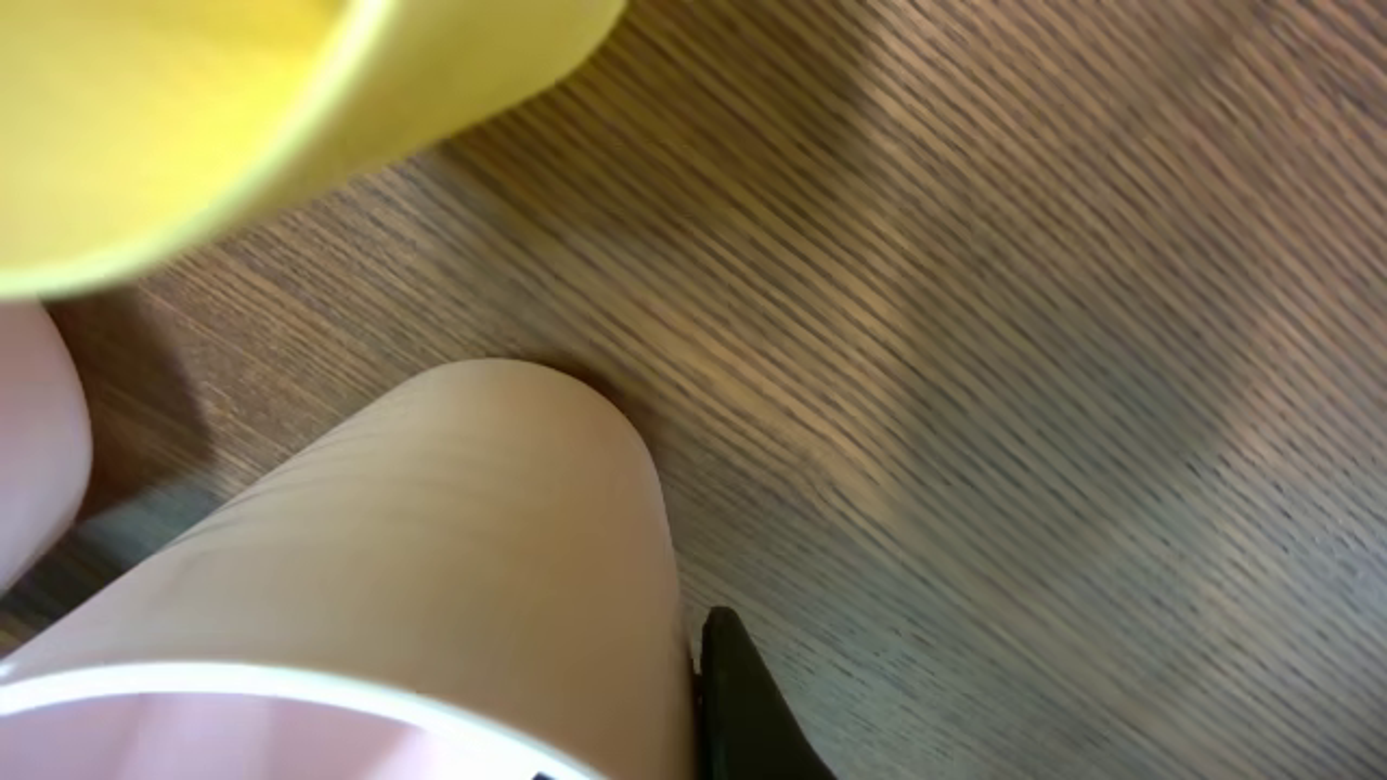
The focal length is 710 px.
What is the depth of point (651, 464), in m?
0.133
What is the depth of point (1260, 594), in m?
0.129
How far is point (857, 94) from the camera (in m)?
0.107
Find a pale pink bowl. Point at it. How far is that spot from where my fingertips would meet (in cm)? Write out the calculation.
Where the fingertips would meet: pixel (686, 641), depth ≈ 9.5 cm
Pale pink bowl: pixel (46, 430), depth ≈ 13.1 cm
Forward = object depth - fingertip depth = 13.1 - 9.5 = 3.6 cm
Right of the fingertips ≈ -12.1 cm
Down from the fingertips ≈ -2.7 cm
Straight-line distance = √(forward² + right² + down²) = √(3.6² + (-12.1)² + (-2.7)²) = 12.9 cm
